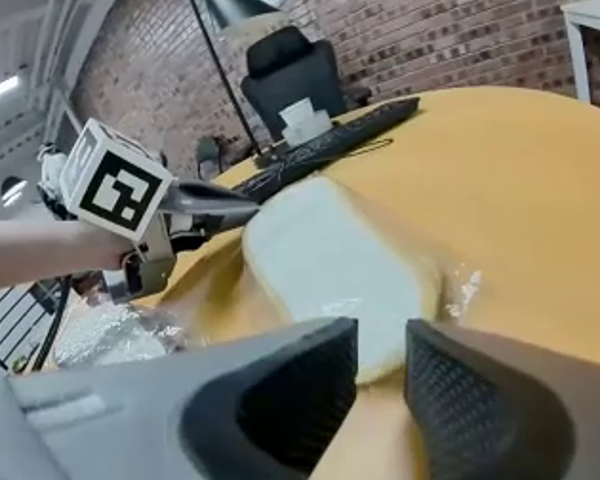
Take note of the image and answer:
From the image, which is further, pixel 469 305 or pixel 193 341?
pixel 193 341

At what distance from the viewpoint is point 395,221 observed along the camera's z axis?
23.7 centimetres

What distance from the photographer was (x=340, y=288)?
170 mm

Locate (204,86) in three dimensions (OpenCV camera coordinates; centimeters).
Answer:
(-83.3, -119.9, 216.7)

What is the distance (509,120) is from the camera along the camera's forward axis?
25.2 cm

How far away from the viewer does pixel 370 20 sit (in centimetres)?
121.3

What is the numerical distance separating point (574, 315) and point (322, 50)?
4.986 feet

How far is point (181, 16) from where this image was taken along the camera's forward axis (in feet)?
5.95

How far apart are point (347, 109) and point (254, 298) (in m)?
1.30

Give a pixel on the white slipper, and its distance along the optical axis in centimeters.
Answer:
[330, 254], 19.7 centimeters

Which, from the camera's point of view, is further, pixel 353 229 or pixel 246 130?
pixel 246 130

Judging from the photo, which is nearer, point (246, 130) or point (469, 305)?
point (469, 305)

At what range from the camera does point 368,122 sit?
0.42m

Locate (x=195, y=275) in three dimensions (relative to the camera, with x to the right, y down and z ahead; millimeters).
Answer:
(-132, 46, 375)

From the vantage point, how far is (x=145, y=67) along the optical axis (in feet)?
7.88

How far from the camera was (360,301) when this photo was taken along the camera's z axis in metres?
0.16

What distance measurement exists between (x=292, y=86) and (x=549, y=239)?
1454 millimetres

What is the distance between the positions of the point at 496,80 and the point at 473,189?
4.705 feet
